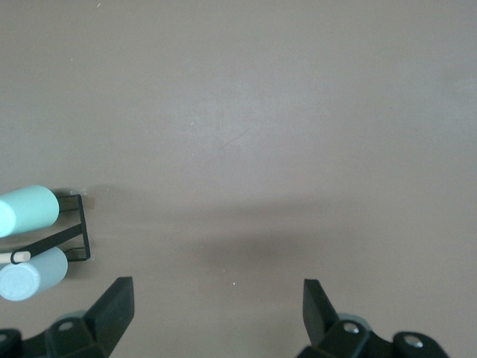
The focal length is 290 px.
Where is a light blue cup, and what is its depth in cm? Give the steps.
Pixel: (30, 208)
Edge pixels: (22, 188), (31, 230)
Size in the image = √((31 - 22)² + (230 - 188)²) = 43 px
True size ≈ 6.9 cm
Distance from the camera = focal length · true size / size in the image = 290 · 6.9 / 43 = 46.5 cm
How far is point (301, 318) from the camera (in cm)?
58.8
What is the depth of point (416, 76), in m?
0.542
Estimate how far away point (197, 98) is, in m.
0.545
